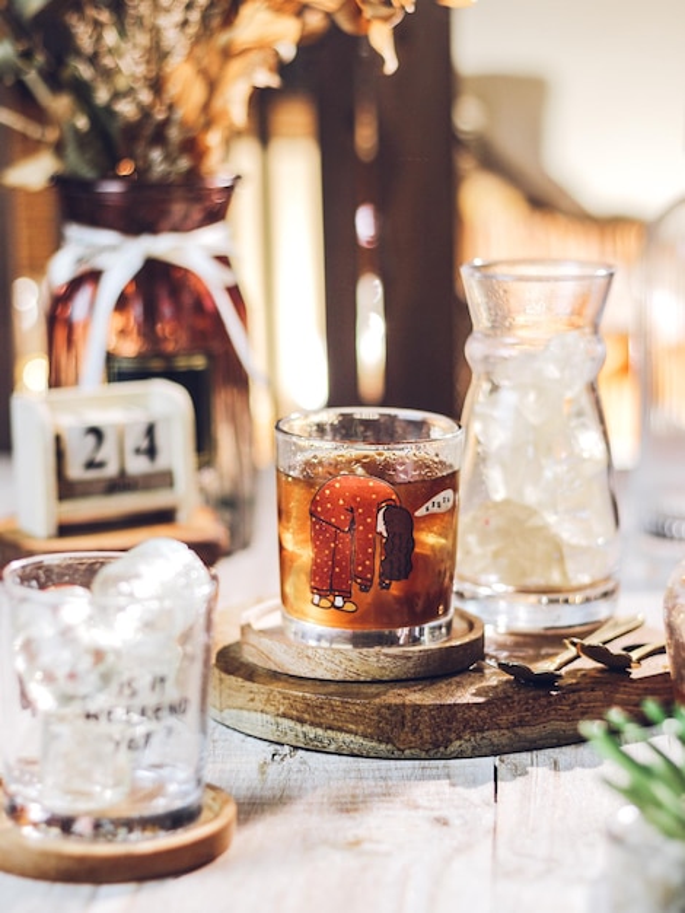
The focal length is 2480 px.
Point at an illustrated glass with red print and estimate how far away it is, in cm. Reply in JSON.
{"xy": [366, 525], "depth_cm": 106.7}
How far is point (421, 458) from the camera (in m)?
1.083
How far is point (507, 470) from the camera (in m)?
1.166
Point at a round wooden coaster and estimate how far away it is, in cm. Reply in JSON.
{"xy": [357, 661], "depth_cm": 108.2}
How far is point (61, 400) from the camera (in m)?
1.289
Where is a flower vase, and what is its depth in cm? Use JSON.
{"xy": [158, 315], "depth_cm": 138.2}
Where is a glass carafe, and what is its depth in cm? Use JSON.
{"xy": [535, 449], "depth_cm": 116.1}
